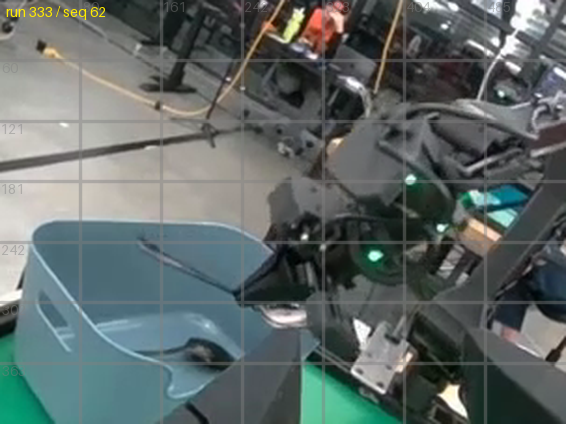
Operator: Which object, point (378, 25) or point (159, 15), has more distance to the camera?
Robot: point (159, 15)
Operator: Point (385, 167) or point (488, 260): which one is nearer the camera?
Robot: point (385, 167)
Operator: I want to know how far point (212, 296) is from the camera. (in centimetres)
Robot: 69.5 centimeters
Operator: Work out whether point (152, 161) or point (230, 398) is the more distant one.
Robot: point (152, 161)
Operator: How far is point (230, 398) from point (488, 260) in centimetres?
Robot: 65.0 centimeters
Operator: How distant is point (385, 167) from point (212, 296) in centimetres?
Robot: 33.3 centimeters
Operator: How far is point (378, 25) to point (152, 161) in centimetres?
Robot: 217.7 centimeters
